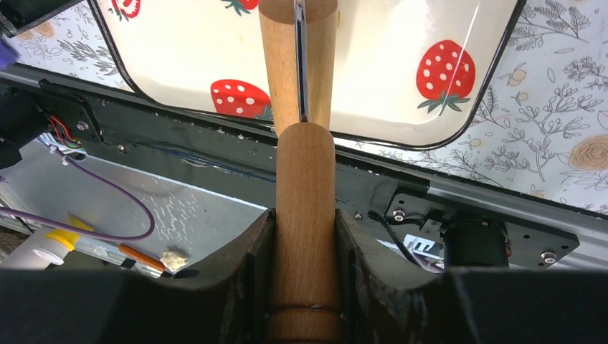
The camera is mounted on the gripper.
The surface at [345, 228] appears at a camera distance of 112 mm.
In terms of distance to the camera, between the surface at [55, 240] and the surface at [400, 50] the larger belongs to the surface at [55, 240].
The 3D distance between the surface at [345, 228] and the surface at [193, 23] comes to 264 mm.
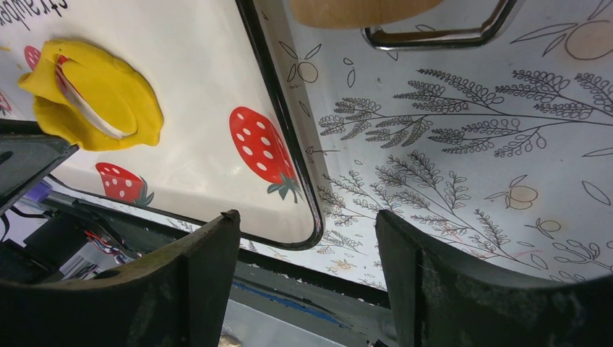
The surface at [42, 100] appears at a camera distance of 208 mm.
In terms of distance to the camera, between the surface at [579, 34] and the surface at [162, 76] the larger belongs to the surface at [162, 76].
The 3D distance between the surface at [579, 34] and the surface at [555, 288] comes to 79 mm.
